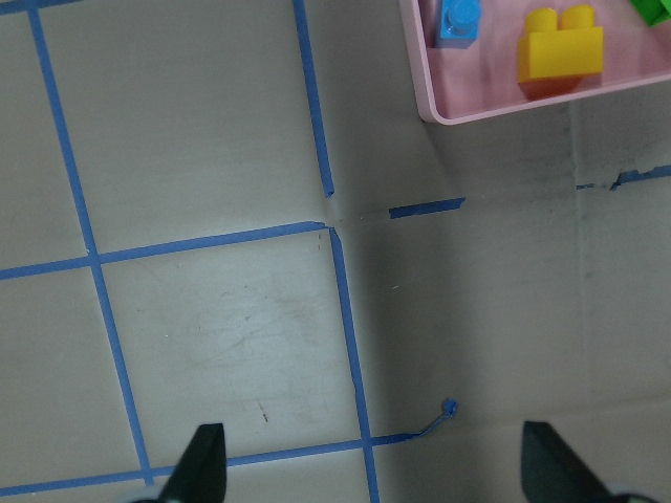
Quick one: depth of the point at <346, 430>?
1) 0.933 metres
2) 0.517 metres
2) 0.517 metres
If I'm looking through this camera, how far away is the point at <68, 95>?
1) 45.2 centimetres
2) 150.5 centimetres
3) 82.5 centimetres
1) 45.2 centimetres
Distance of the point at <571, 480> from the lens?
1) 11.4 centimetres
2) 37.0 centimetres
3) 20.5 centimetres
1) 11.4 centimetres
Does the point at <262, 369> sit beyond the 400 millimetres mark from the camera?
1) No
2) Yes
2) Yes
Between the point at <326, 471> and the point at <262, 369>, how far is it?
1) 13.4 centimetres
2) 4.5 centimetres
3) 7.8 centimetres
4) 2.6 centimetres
1) 13.4 centimetres
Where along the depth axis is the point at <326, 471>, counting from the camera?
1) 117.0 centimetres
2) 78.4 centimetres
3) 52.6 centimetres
3) 52.6 centimetres
